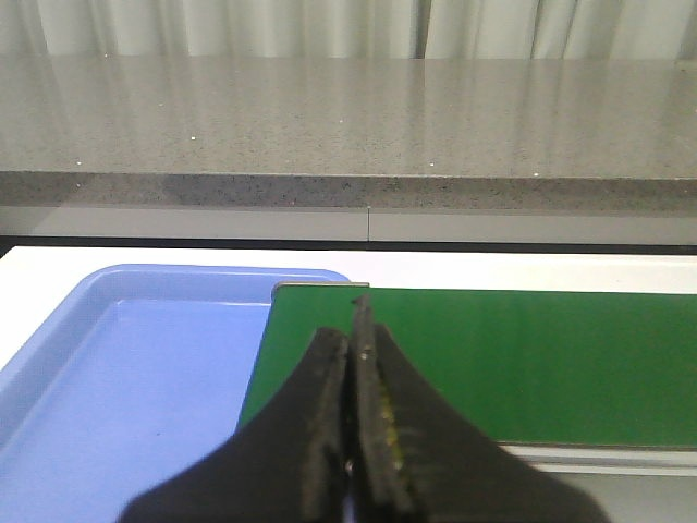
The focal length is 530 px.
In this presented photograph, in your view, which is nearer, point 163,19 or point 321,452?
point 321,452

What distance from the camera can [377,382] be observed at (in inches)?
3.51

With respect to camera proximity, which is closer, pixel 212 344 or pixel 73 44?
pixel 212 344

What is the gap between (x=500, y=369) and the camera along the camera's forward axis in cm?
35.3

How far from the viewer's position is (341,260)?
59.9 cm

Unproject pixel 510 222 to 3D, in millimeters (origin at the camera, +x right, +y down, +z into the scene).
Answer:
(177, -16, 589)

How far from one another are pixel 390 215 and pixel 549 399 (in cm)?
30.4

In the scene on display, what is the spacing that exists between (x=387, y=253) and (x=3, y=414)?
385 mm

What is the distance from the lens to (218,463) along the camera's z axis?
0.07 metres

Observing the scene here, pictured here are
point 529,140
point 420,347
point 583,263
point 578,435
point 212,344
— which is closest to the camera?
point 578,435

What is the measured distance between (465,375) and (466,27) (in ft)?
2.96

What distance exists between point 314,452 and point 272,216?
21.32 inches

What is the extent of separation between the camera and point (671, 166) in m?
0.57

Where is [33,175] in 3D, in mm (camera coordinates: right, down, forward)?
(-343, -67, 585)

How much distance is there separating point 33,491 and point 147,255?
29.8cm

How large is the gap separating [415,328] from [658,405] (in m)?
0.16

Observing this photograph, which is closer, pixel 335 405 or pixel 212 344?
pixel 335 405

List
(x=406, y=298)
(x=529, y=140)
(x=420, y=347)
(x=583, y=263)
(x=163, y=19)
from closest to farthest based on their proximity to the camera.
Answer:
(x=420, y=347)
(x=406, y=298)
(x=583, y=263)
(x=529, y=140)
(x=163, y=19)

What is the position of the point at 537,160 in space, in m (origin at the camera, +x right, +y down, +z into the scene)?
(0.208, -0.085, 0.592)

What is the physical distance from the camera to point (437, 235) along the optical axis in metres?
0.61

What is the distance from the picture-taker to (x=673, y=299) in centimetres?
41.5

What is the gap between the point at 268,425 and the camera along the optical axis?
3.01 inches

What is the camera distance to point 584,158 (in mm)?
593
